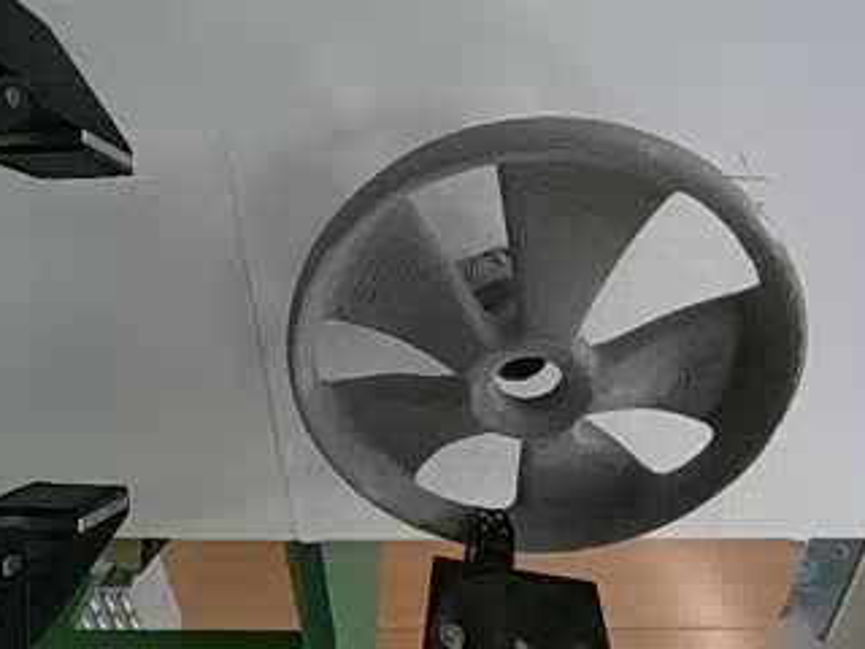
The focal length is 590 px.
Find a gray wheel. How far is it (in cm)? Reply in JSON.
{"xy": [706, 366], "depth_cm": 34.0}
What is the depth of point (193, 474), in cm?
56.9
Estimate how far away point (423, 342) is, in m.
0.344
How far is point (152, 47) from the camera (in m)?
0.390
